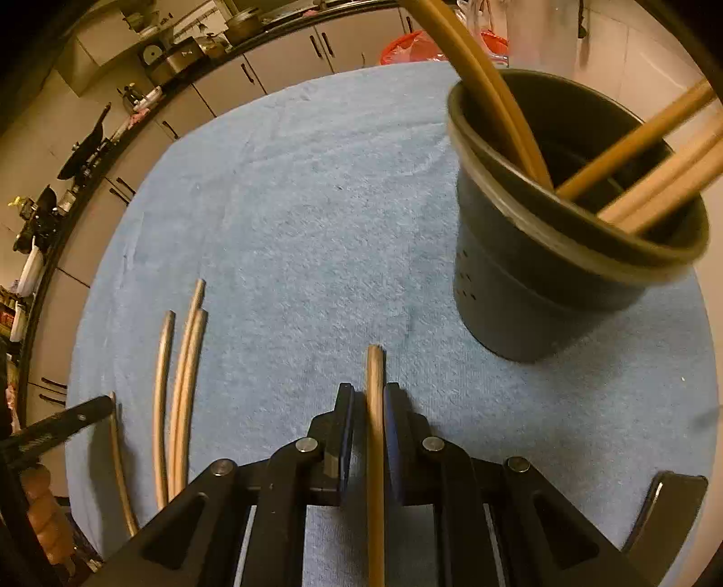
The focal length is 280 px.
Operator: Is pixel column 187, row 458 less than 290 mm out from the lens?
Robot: yes
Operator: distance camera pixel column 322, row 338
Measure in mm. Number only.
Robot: 143
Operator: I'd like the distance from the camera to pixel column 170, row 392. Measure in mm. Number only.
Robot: 156
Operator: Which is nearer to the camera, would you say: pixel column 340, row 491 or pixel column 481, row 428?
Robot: pixel column 340, row 491
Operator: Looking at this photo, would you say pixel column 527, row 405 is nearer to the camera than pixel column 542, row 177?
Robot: no
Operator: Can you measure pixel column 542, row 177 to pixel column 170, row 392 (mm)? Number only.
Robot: 229
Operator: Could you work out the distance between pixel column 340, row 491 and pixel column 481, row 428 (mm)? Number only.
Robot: 73
